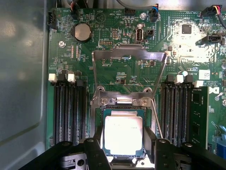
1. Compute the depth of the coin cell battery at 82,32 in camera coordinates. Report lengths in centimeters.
Roughly 16.0 cm.
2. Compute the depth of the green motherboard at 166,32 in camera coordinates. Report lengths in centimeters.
Roughly 16.4 cm.
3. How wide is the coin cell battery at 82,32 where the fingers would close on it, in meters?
Roughly 0.024 m.
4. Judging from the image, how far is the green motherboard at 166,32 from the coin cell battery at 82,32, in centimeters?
Roughly 9.9 cm.
